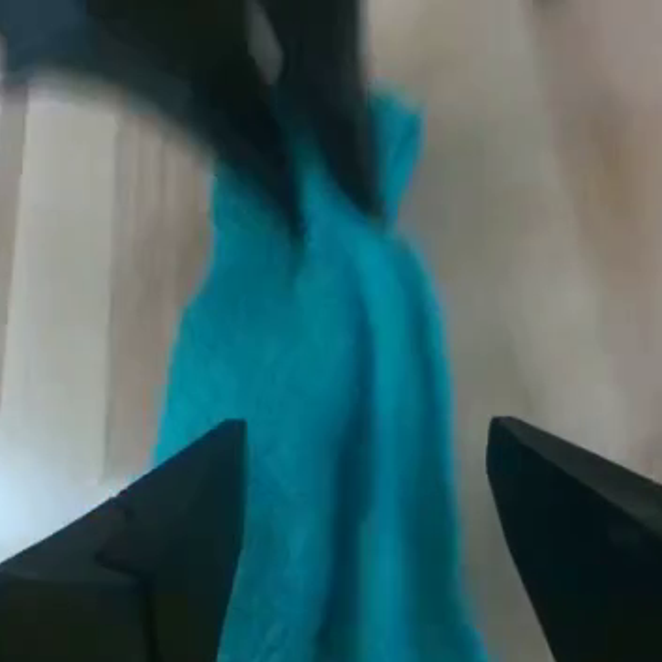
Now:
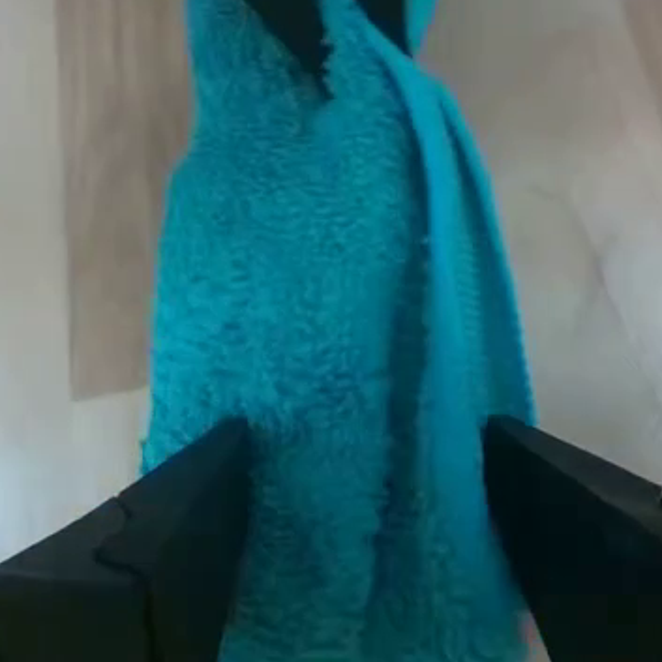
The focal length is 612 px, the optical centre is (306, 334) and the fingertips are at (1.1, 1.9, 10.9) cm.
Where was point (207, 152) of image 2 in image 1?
[209, 292]
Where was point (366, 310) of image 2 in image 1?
[321, 427]
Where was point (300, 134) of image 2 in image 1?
[283, 286]
